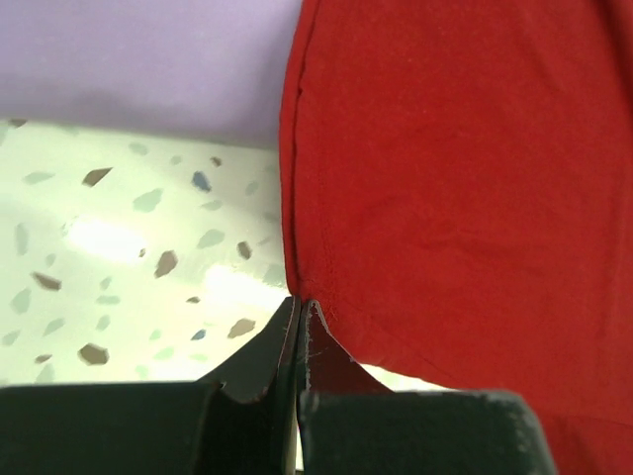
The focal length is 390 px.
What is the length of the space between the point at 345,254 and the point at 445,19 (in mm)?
187

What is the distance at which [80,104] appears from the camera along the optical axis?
0.22 metres

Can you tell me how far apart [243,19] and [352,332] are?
0.24 meters

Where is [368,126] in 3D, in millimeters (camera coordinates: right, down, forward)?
(34, -85, 287)

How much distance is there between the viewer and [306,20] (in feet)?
0.80

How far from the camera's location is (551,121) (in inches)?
13.16

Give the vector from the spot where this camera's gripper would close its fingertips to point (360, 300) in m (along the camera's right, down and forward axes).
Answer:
(0.038, 0.023, 0.161)

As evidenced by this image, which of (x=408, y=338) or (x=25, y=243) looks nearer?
(x=25, y=243)

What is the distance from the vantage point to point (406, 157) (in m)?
0.30

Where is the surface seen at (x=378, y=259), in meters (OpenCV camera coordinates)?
(0.044, 0.015, 0.309)

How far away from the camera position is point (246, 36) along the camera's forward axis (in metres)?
0.24

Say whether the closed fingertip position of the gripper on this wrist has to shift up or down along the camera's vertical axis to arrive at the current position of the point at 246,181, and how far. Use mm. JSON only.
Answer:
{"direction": "up", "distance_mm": 67}

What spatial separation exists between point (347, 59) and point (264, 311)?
19.4cm

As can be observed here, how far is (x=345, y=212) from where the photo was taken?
0.957 ft

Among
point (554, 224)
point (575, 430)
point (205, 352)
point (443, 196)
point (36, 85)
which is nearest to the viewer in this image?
point (36, 85)

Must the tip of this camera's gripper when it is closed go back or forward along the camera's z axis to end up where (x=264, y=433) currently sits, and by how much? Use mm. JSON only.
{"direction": "back", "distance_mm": 98}

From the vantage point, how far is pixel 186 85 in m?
0.23

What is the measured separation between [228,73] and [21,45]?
0.11 metres

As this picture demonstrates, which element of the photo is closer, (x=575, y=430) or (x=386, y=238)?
(x=386, y=238)

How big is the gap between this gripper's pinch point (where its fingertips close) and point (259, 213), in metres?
0.15

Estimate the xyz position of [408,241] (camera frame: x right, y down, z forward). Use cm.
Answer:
(7.1, 0.1, 31.7)

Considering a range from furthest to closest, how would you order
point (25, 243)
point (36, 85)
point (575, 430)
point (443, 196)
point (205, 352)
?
point (575, 430), point (443, 196), point (205, 352), point (25, 243), point (36, 85)

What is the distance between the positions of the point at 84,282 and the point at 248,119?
0.507 ft

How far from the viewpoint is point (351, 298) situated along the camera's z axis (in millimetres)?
306

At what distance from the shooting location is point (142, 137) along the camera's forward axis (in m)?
0.25

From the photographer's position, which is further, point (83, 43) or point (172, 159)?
point (172, 159)

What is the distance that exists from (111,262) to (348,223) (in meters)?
0.17
